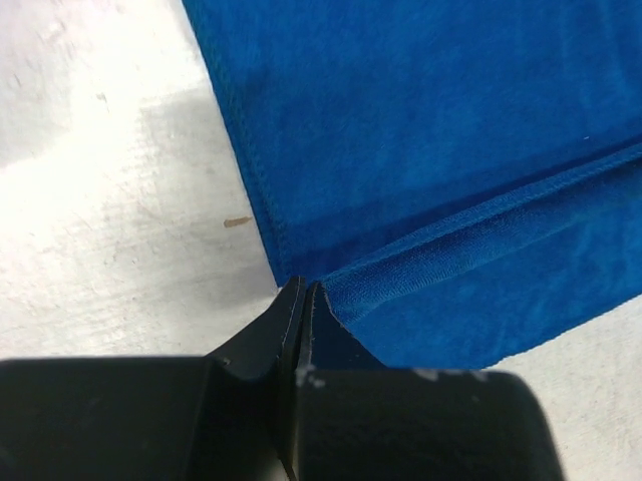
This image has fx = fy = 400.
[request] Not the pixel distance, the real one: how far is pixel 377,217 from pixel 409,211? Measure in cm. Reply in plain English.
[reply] The distance separating pixel 377,217 and pixel 409,211 is roughly 1.7 cm.
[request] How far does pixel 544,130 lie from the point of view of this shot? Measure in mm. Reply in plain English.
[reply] Pixel 544,130 appears at a camera distance of 205 mm.
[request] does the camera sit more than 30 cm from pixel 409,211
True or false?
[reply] False
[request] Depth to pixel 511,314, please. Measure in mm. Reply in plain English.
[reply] Seen from the camera, pixel 511,314 lies at a depth of 231 mm.
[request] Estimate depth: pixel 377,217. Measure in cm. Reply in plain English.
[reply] Relative to the camera, pixel 377,217 sits at a depth of 19.3 cm.
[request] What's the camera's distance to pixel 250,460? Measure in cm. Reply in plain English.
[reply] Measured from the camera, pixel 250,460 is 5.6 cm away.
